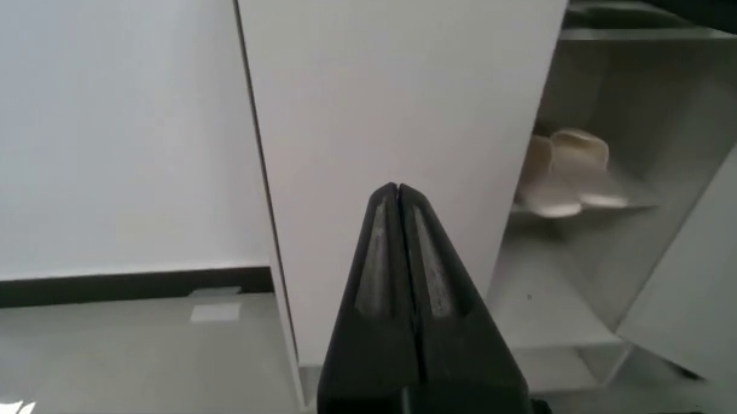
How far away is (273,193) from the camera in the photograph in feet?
1.21

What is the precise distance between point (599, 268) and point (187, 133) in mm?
644

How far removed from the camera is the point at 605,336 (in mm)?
550

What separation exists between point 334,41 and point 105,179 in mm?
495

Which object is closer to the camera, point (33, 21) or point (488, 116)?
point (488, 116)

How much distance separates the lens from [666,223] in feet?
1.52

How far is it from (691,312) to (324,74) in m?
0.51

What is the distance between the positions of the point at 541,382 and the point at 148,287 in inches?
27.84

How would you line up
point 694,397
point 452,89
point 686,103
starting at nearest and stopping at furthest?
1. point 452,89
2. point 686,103
3. point 694,397

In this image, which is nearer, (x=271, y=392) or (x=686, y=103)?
(x=686, y=103)

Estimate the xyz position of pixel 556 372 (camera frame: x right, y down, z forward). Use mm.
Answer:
(298, 262, 617)

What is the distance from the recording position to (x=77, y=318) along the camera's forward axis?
0.71m

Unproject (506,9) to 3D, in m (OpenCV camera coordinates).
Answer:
(0.102, -0.146, 0.292)

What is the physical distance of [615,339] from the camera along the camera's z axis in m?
0.55

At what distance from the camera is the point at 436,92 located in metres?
0.32

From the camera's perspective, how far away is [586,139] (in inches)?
20.46

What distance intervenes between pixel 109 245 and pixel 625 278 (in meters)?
0.81

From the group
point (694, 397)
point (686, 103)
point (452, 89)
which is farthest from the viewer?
point (694, 397)

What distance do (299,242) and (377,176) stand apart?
10.9cm

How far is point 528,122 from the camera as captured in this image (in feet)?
1.13

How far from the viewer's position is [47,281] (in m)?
0.70

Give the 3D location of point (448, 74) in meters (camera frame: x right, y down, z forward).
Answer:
(0.064, -0.106, 0.316)

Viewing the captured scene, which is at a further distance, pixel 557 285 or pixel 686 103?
pixel 557 285
